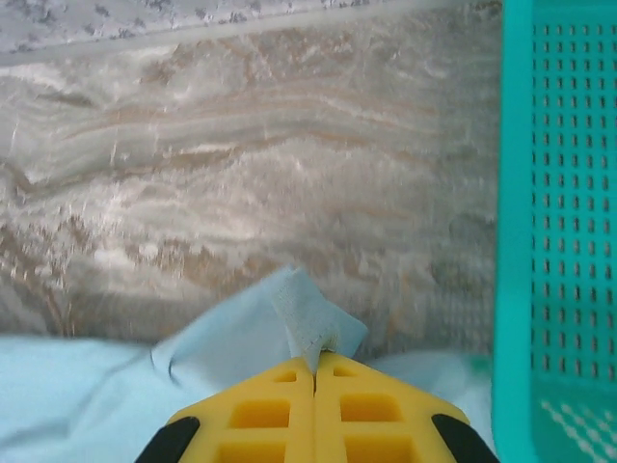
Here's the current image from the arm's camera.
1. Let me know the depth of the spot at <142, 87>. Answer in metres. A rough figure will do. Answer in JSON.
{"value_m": 0.33}
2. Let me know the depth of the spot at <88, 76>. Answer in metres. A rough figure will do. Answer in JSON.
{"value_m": 0.35}
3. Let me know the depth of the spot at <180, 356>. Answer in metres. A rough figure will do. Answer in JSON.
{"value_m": 0.25}
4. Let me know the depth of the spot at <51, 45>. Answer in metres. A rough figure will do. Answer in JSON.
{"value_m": 0.36}
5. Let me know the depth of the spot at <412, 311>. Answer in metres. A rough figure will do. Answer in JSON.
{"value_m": 0.25}
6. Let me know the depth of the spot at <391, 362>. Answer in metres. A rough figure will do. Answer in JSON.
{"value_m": 0.24}
